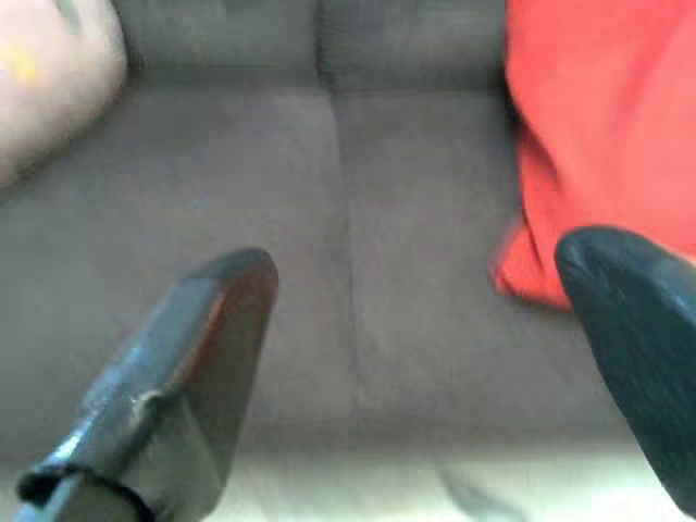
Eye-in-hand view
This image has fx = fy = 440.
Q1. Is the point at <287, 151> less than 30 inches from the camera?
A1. Yes

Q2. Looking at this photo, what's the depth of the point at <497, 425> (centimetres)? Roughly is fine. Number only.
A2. 46

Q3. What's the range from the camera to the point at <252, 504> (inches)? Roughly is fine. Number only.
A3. 28

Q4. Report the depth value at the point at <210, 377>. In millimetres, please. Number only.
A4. 65

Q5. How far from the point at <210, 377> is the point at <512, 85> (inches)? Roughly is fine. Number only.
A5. 24

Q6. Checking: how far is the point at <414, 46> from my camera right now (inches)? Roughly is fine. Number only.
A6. 27

